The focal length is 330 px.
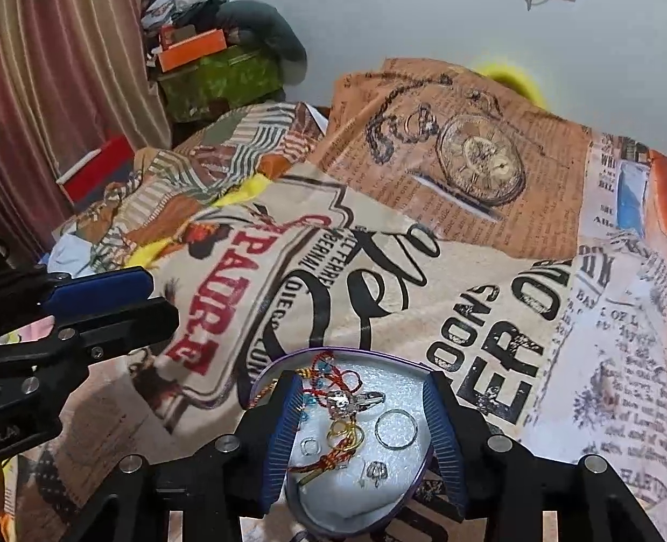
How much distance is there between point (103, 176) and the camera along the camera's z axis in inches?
34.08

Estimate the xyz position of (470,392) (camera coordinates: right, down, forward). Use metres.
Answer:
(0.079, 0.070, 0.173)

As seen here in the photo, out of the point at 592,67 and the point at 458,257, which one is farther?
the point at 592,67

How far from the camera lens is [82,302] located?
0.117 metres

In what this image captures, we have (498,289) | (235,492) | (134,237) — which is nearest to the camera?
(235,492)

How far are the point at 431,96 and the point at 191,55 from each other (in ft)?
3.811

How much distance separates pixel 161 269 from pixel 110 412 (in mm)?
131

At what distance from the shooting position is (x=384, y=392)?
0.539 ft

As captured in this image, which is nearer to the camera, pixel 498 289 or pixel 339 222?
pixel 498 289

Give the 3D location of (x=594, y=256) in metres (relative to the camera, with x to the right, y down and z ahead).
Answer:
(0.224, -0.018, 0.223)

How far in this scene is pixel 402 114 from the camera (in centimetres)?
39.3

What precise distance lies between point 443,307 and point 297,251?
116 mm

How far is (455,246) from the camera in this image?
0.304 m

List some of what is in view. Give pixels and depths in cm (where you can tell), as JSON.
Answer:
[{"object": "printed bedspread", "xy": [477, 320], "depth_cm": 19.8}, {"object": "striped curtain", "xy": [47, 78]}, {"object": "red thread bracelet", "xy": [335, 457]}, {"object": "stone", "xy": [351, 401], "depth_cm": 16.5}, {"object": "small purple-rimmed box", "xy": [343, 503], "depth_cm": 13.0}, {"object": "red box", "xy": [95, 169], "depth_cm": 84.3}]

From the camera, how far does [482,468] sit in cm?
6.6

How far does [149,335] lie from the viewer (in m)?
0.112

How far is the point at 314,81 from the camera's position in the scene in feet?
4.642

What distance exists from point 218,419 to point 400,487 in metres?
0.122
